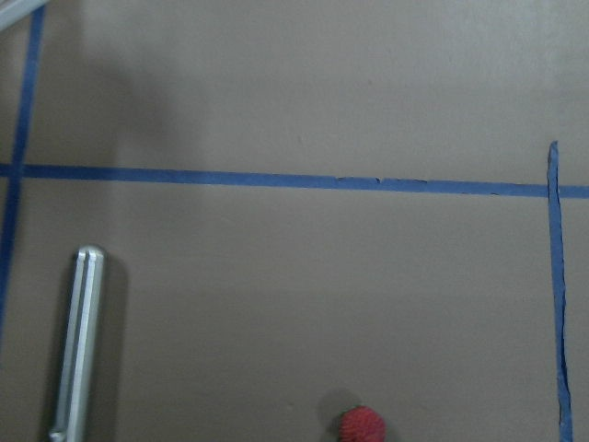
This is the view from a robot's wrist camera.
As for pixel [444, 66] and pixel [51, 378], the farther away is pixel [444, 66].
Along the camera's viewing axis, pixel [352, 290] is 306 mm out.
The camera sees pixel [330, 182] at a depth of 317 mm.
